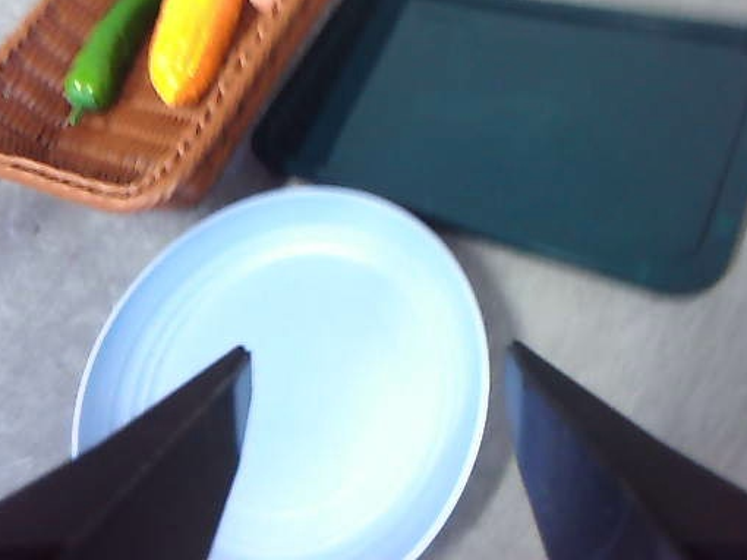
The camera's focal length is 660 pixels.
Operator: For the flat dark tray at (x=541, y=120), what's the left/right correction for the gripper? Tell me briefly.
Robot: Looks like 3.5 inches right.
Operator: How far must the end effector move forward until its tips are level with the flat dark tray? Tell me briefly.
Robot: 9.7 inches more.
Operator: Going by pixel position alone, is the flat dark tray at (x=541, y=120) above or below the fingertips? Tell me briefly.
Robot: In the photo, the flat dark tray at (x=541, y=120) is above the fingertips.
